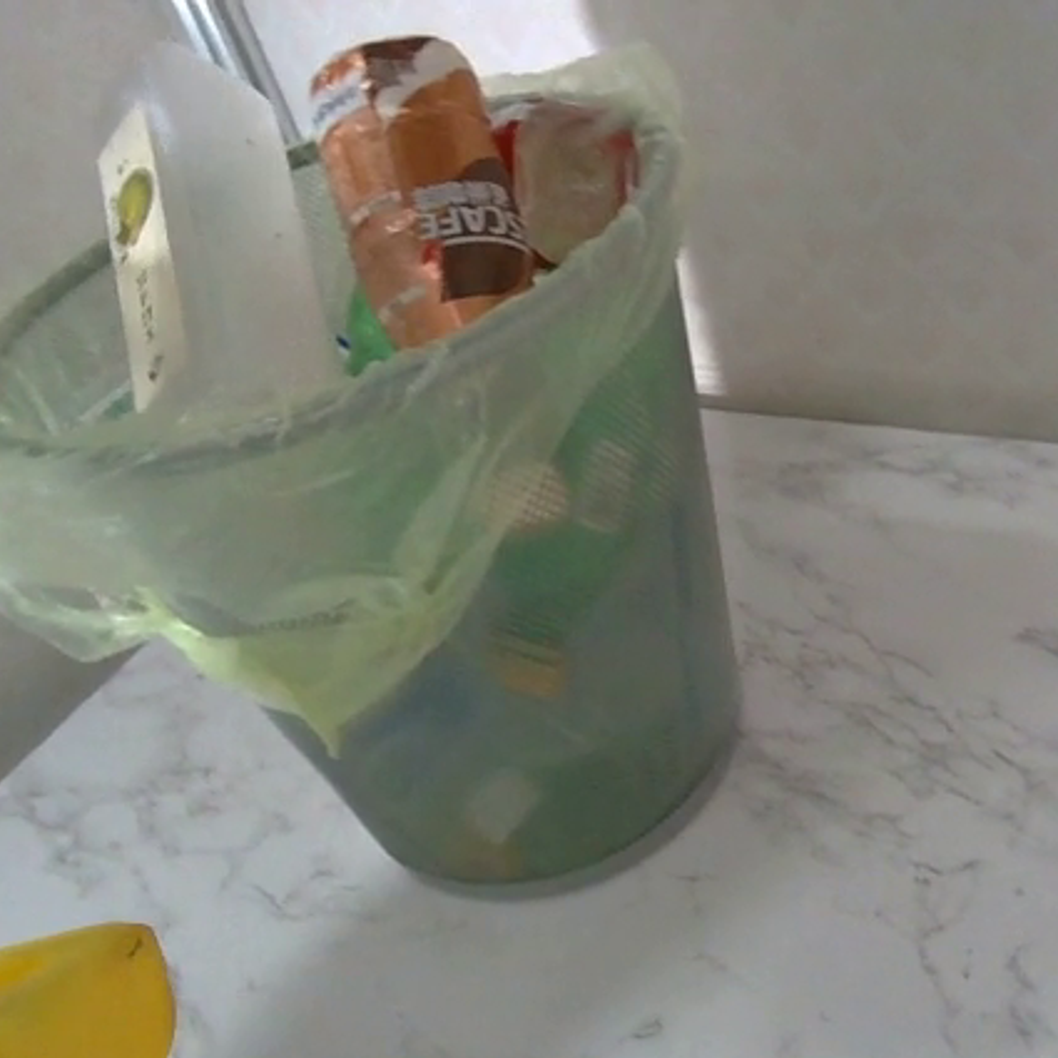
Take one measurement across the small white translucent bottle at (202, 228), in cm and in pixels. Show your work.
Physical size ~ 6.6 cm
Edges: (109, 242), (296, 214)
Size in pixels = sqrt((296 - 109)**2 + (242 - 214)**2) = 189 px
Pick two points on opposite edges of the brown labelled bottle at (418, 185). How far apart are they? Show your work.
Physical size ~ 5.5 cm
Edges: (339, 210), (501, 160)
Size in pixels = sqrt((501 - 339)**2 + (210 - 160)**2) = 170 px
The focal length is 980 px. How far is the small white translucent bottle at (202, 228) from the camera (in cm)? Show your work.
Depth = focal length * physical size / size in pixels = 980 * 6.6 / 189 = 34.2 cm
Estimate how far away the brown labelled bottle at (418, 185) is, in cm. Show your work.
Depth = focal length * physical size / size in pixels = 980 * 5.5 / 170 = 31.7 cm
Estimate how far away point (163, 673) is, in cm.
65.5
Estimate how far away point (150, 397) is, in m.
0.324
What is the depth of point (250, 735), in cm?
59.1
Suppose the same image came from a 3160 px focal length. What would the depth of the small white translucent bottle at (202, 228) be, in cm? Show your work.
Depth = focal length * physical size / size in pixels = 3160 * 6.6 / 189 = 110.3 cm
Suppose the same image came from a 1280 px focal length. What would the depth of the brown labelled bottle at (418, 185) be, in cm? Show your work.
Depth = focal length * physical size / size in pixels = 1280 * 5.5 / 170 = 41.4 cm
